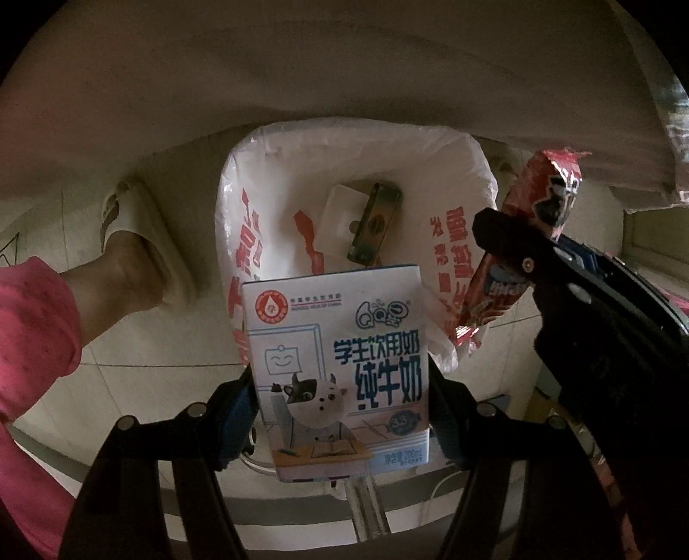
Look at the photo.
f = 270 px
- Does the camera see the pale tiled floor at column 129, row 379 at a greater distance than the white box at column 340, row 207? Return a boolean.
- true
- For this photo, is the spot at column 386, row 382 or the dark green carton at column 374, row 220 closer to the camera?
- the spot at column 386, row 382
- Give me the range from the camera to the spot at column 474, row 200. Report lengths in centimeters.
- 21 cm
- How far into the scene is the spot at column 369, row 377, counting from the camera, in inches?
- 4 in
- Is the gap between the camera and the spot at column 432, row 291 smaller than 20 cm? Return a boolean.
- false
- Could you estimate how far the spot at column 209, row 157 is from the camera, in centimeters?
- 34 cm
